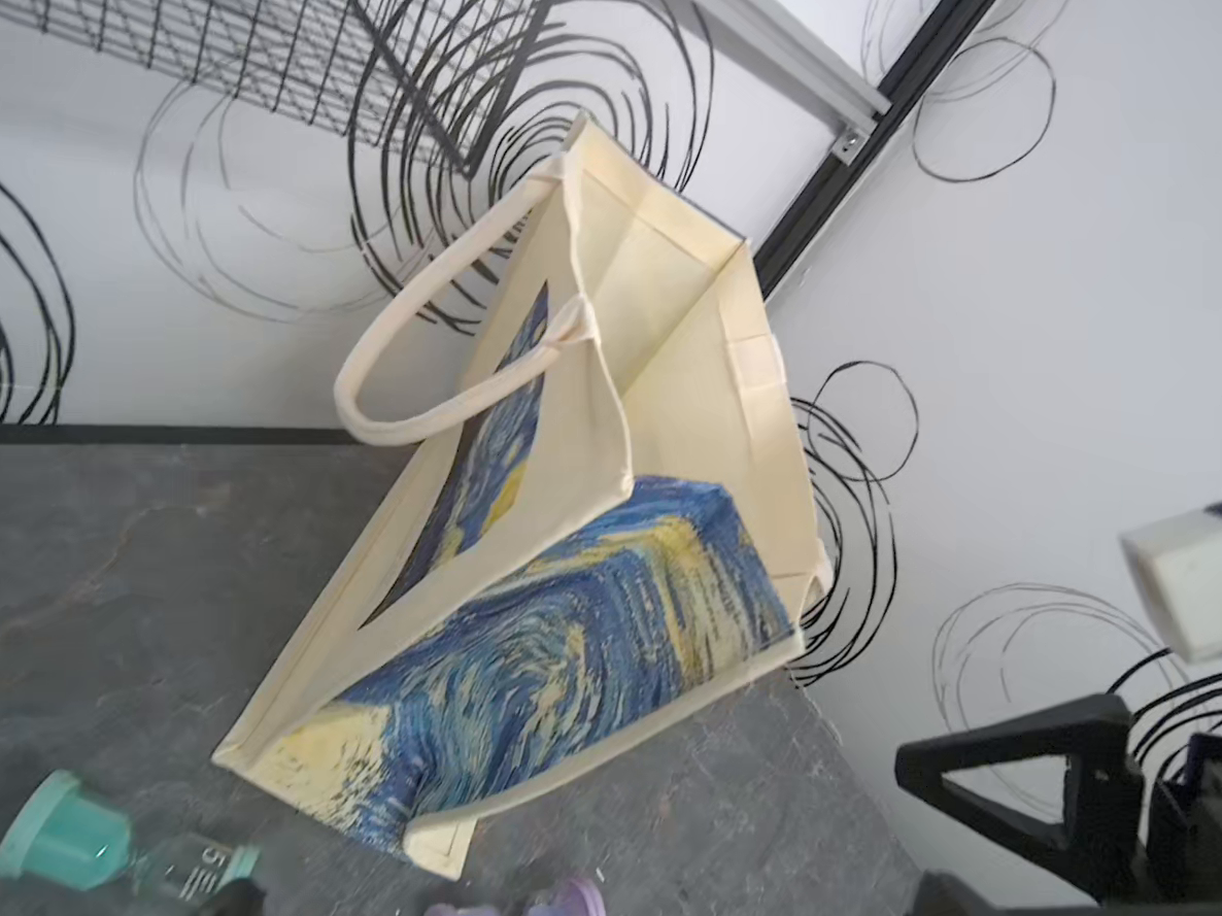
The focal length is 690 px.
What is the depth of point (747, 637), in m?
0.287
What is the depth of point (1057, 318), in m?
0.603
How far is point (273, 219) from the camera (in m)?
0.481
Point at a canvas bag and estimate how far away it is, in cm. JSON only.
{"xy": [583, 571], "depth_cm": 32.5}
